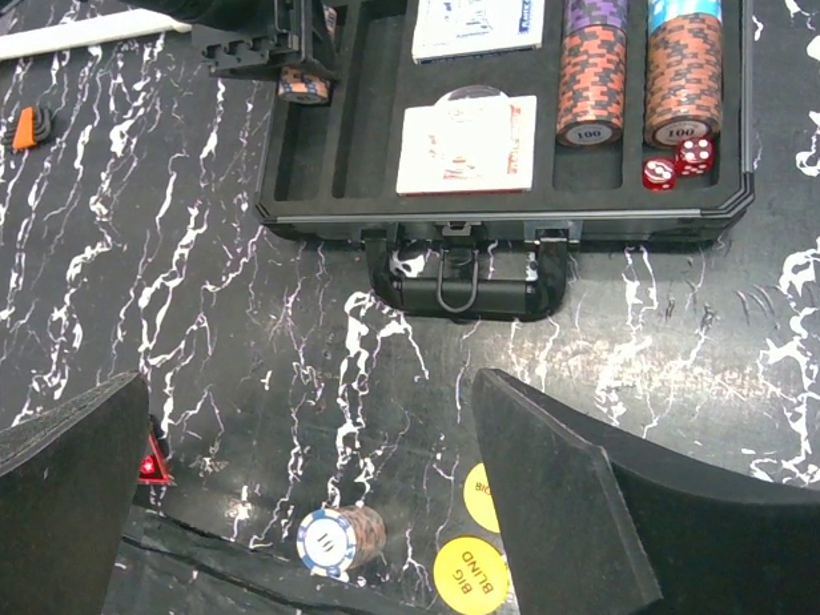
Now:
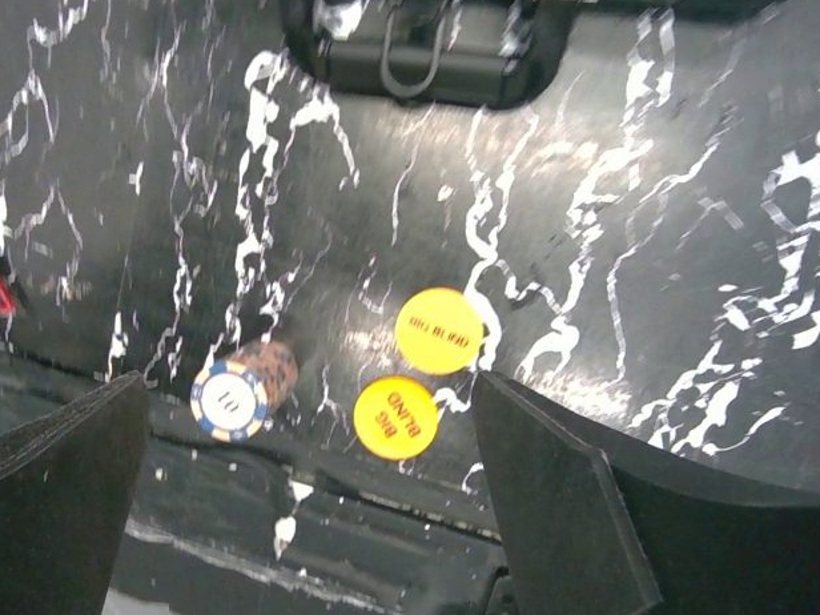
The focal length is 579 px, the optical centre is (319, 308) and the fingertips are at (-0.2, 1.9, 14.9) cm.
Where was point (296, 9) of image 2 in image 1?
[378, 262]
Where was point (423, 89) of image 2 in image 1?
[469, 307]
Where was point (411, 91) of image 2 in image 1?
[460, 308]
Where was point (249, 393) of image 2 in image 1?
[342, 535]
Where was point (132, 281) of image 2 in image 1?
[257, 459]
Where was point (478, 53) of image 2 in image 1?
[506, 281]
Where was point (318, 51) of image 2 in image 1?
[394, 286]
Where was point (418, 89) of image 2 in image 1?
[465, 307]
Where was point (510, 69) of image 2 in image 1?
[530, 291]
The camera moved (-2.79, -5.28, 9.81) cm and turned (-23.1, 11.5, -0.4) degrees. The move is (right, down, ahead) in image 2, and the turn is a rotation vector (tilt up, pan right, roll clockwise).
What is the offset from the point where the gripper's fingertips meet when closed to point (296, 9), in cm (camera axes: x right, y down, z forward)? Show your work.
Match in image 1: (378, 262)
Lens distortion: small
Corrected for the turn = (378, 262) rotated by (23.1, -11.5, 0.4) degrees = (261, 4)
Parallax in x = 261 - 296 = -35 px
Pixels from centre = 261 - 319 = -58 px
Depth = (focal length * move right - pixels from centre * move ahead) / parallax = (579 * (-2.79) - (-58) * 9.81) / (-35) = (-1615.41 - (-568.98)) / (-35) = -1046.43 / (-35) = 29.9 cm
Right of the camera = (x - centre x) * depth / focal length = (296 - 319) * 29.9 / 579 = -1.2 cm
Down from the camera = (y - centre y) * depth / focal length = (9 - 308) * 29.9 / 579 = -15.4 cm
From the fingertips = (right, down, depth) - fingertips = (-1.2, -15.4, 29.9) - (-0.2, 1.9, 14.9) = (-1.0, -17.3, 15.0) cm
Is that point where the fingertips would close? no
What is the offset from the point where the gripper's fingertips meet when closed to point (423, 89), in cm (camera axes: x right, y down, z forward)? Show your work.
Match in image 1: (469, 307)
Lens distortion: small
Corrected for the turn = (469, 307) rotated by (23.1, -11.5, 0.4) degrees = (356, 64)
Parallax in x = 356 - 423 = -67 px
Pixels from centre = 356 - 319 = 37 px
Depth = (focal length * move right - pixels from centre * move ahead) / parallax = (579 * (-2.79) - 37 * 9.81) / (-67) = (-1615.41 - 362.97) / (-67) = -1978.38 / (-67) = 29.5 cm
Right of the camera = (x - centre x) * depth / focal length = (423 - 319) * 29.5 / 579 = 5.3 cm
Down from the camera = (y - centre y) * depth / focal length = (89 - 308) * 29.5 / 579 = -11.2 cm
From the fingertips = (right, down, depth) - fingertips = (5.3, -11.2, 29.5) - (-0.2, 1.9, 14.9) = (5.5, -13.1, 14.6) cm
Is that point where the fingertips would close? no
